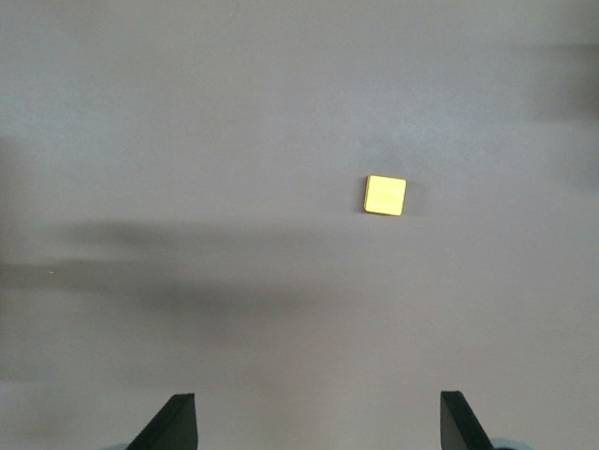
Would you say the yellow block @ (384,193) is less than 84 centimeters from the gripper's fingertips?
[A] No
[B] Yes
B

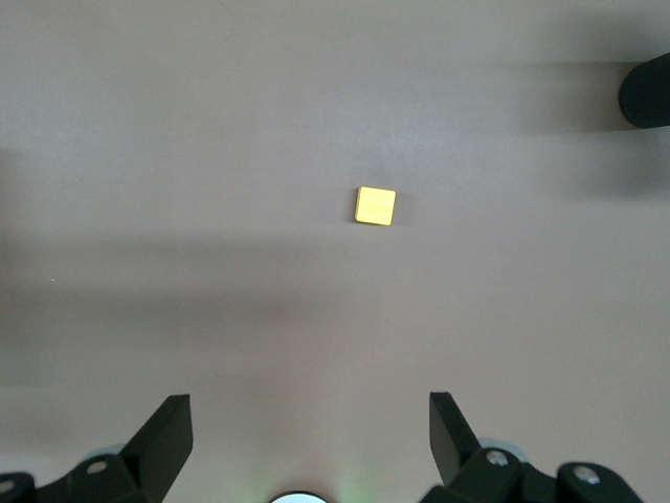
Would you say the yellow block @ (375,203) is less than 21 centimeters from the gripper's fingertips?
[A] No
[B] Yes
A

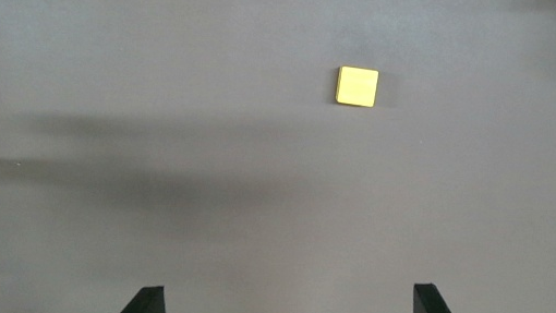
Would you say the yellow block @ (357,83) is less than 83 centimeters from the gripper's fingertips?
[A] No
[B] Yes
B

